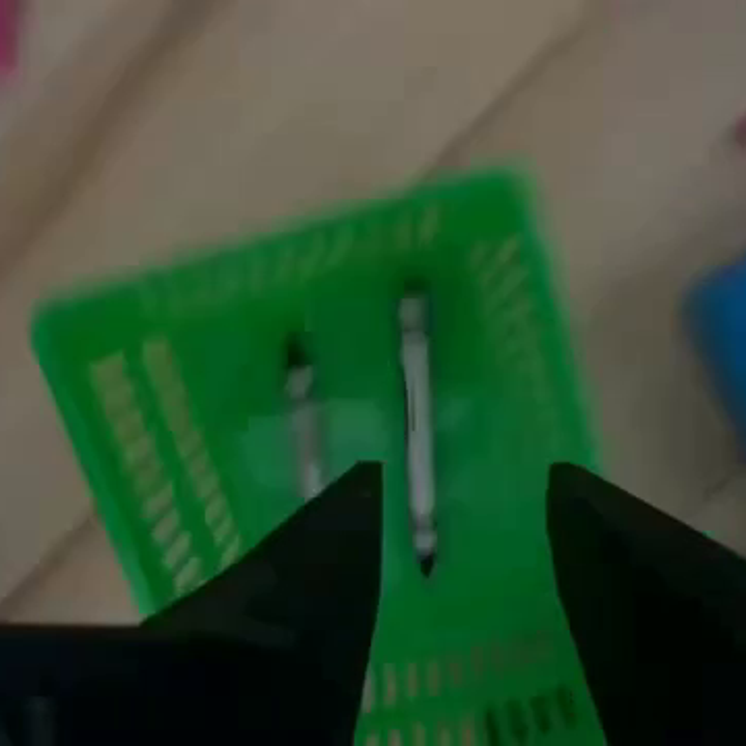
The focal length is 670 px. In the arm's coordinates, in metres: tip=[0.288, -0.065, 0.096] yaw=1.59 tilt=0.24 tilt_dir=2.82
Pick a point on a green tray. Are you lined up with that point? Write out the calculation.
Green tray: pixel (359, 415)
Where the gripper would land: (420, 406)
Gap right in the image ≈ -0.018 m
Gap up in the image ≈ -0.004 m
Image right, in the arm's axes = (cos(yaw), sin(yaw)) = (cos(1.59), sin(1.59)) = (-0.019, 1.000)
Image up, in the arm's axes = (-sin(yaw), cos(yaw)) = (-1.000, -0.019)
Move = gap right × image right + gap up × image up = -0.018 × (-0.019, 1.000) + (-0.004) × (-1.000, -0.019) = (0.004, -0.018) m
Goal = tip + move = (0.288, -0.065) + (0.004, -0.018) = (0.292, -0.083) m
Length of the move = √(0.004² + (-0.018)²) = 0.018 m
Lined up (within 0.02 m)? 0.018 < 0.02, so yes
